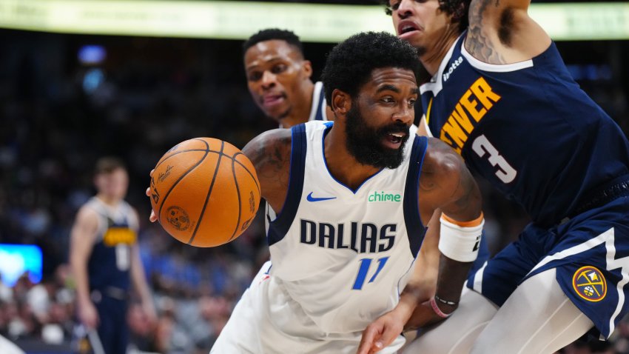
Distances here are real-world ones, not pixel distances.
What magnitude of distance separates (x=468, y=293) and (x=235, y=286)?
850 centimetres

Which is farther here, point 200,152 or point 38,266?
point 38,266

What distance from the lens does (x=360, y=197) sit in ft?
9.88

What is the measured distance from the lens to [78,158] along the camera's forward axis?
50.5 ft

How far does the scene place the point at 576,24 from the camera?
12.0m

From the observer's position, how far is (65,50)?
58.7 feet

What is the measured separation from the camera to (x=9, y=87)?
16.8m

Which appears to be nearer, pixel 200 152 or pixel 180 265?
pixel 200 152

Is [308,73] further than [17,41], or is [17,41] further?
[17,41]

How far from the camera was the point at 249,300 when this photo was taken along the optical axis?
345cm

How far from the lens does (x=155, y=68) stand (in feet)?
59.0

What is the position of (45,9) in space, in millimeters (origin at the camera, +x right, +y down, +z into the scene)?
(-4610, -2860, 11859)

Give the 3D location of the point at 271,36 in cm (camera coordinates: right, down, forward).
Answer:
(-31, -101, 500)

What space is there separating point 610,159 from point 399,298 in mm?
1138

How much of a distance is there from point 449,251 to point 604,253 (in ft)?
2.25

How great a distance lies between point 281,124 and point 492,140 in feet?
6.98

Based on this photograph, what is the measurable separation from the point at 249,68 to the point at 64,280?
6.73 m

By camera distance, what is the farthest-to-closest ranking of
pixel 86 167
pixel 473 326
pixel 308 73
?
pixel 86 167
pixel 308 73
pixel 473 326

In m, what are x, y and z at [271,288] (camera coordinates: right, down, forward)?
(-0.21, 0.54, 3.38)

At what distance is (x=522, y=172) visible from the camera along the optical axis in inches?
125

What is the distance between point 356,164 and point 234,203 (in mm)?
619

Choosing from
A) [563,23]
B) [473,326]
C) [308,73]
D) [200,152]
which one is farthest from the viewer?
[563,23]

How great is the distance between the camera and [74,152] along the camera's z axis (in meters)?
15.5
